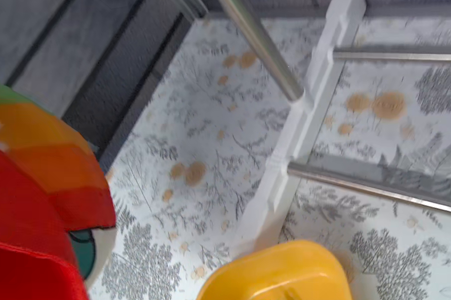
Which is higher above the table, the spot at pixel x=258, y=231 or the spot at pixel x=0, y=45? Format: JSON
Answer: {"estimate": "spot at pixel x=0, y=45"}
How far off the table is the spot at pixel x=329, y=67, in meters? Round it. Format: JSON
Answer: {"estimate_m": 0.03}
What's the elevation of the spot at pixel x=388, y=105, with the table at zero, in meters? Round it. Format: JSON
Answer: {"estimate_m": 0.00}
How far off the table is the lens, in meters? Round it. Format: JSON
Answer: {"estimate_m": 0.36}
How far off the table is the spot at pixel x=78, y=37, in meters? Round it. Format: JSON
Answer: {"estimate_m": 0.14}
